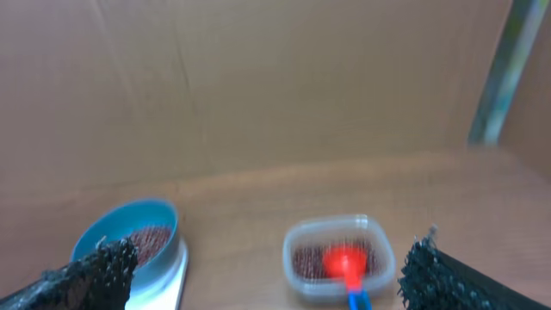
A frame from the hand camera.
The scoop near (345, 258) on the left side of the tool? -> No
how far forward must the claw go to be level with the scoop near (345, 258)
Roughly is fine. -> Approximately 25 cm
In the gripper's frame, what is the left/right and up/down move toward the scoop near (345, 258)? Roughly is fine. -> Right by 11 cm and down by 25 cm
